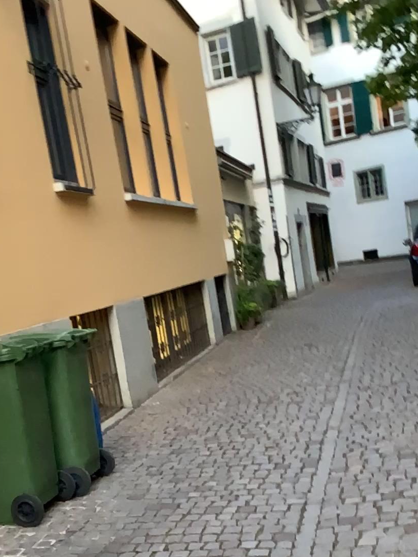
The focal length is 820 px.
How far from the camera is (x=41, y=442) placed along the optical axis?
4.61m

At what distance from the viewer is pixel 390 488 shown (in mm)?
4267

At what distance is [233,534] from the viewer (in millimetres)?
3948

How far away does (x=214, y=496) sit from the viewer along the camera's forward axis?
4.58 metres

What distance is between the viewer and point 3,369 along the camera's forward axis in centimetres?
459
